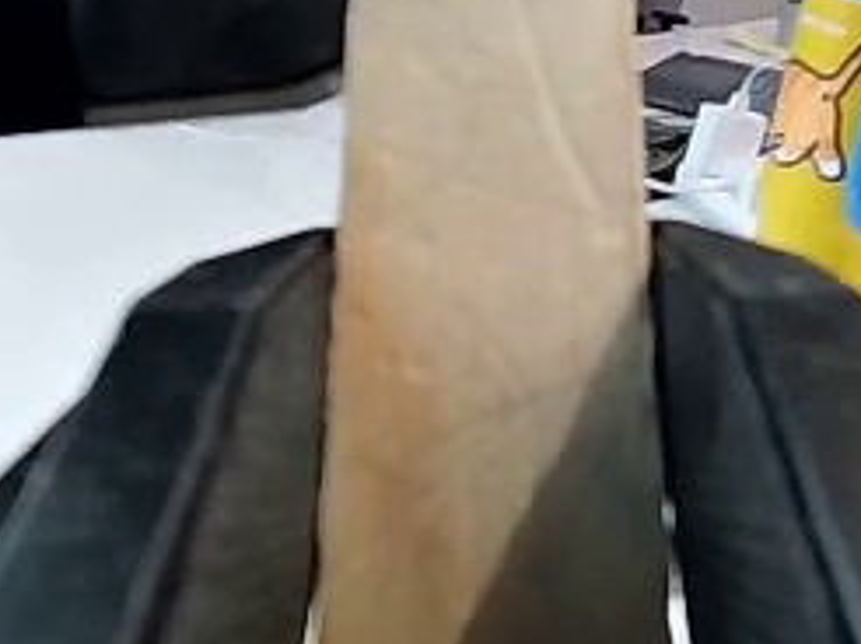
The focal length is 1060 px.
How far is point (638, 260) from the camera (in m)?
0.089
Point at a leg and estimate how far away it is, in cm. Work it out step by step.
Position in the image: (484, 386)
Edge pixels: (330, 350), (652, 350)
Apparent span = 652 - 330 = 322 px
Real span ≈ 2.6 cm
Depth = focal length * real span / apparent span = 1060 * 2.6 / 322 = 8.6 cm
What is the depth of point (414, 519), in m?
0.083
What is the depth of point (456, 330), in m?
0.087
